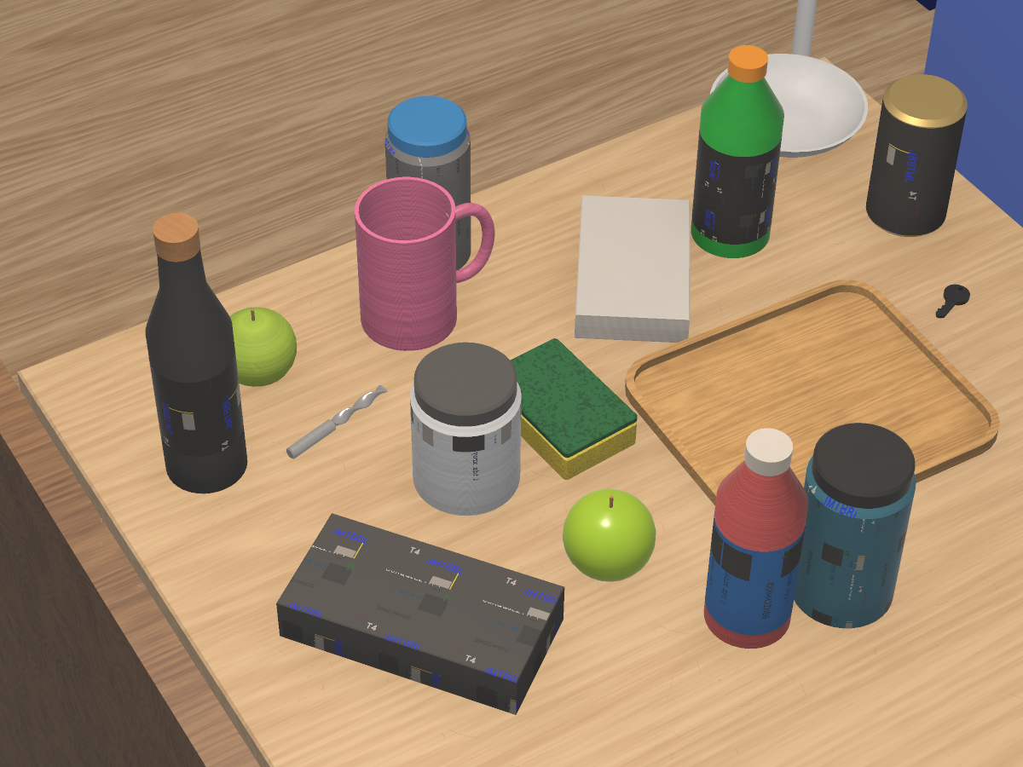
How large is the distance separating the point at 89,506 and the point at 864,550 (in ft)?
1.964

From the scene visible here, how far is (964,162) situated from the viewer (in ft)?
6.911

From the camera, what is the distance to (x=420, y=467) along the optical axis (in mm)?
1589

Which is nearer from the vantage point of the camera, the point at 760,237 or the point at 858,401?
the point at 858,401

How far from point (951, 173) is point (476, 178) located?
1521 mm

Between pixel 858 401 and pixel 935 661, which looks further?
pixel 858 401

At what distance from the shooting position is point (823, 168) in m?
1.885

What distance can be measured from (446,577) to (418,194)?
1.101 ft

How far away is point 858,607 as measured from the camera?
1515 mm

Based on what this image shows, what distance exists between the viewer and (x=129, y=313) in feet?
9.990

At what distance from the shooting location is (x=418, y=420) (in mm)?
1556

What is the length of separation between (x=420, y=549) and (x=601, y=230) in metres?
0.370

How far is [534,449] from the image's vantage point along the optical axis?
165.2 cm

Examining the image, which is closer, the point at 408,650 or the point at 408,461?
the point at 408,650

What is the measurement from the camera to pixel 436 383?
1.550 meters

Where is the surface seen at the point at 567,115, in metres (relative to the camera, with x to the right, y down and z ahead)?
(0.084, -0.403, 3.354)

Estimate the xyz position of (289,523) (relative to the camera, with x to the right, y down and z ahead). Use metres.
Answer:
(-0.160, 0.101, 1.602)

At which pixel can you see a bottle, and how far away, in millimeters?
[756, 544], 1449 millimeters
